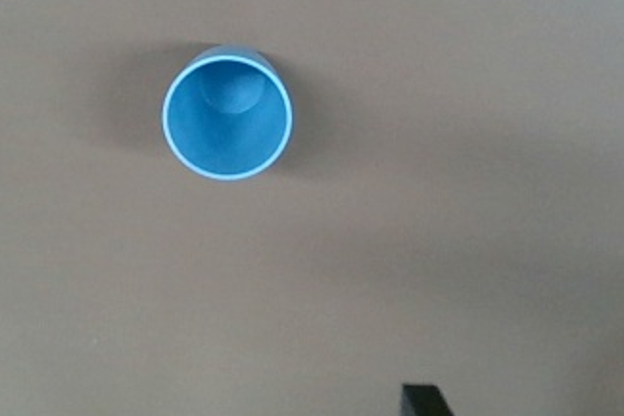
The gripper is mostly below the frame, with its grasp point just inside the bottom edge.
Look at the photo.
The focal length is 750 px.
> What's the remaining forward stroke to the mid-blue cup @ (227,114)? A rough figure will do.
Approximately 39 centimeters
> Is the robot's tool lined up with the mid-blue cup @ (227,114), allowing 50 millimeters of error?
Yes
